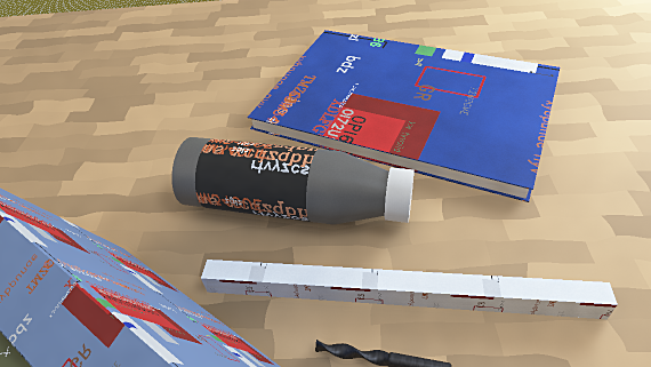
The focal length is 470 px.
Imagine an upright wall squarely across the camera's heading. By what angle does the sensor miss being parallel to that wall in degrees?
approximately 46°

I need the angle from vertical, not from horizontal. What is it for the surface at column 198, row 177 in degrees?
approximately 39°

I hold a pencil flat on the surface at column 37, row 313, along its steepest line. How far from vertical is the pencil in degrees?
approximately 69°

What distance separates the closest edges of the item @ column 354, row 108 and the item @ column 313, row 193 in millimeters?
approximately 26 mm

